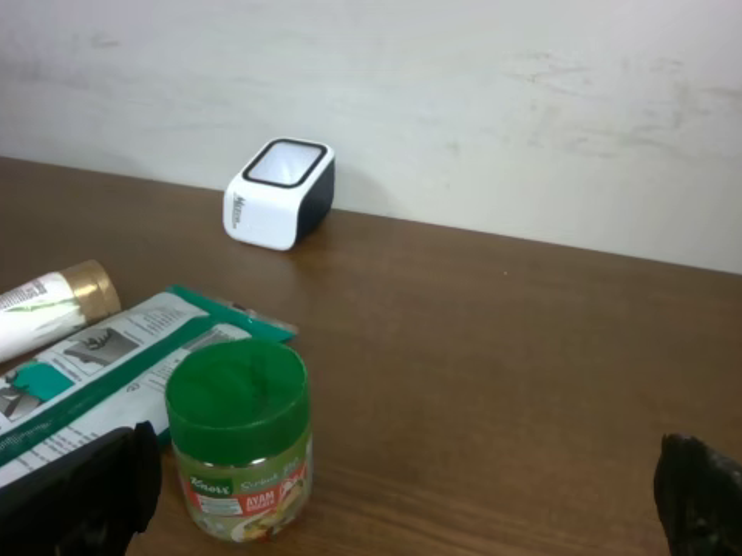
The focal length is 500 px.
If you cut the photo vertically between the barcode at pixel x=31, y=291 and the green-lidded jar, would the green-lidded jar be on the right-hand piece? Answer: yes
Does nudging the barcode toward the right edge of the picture mean closing in on the green-lidded jar sideways? Answer: yes
If a horizontal line sweeps up the photo from its bottom edge, which would it touch first, the green-lidded jar or the barcode? Answer: the green-lidded jar
If the camera faces along -z, as in OpenGL, which would have the smaller z coordinate, the green-lidded jar or the barcode? Answer: the barcode
Were both items moved onto the same ray from the camera without changing their distances, which would be the occluder, the barcode or the green-lidded jar? Answer: the green-lidded jar
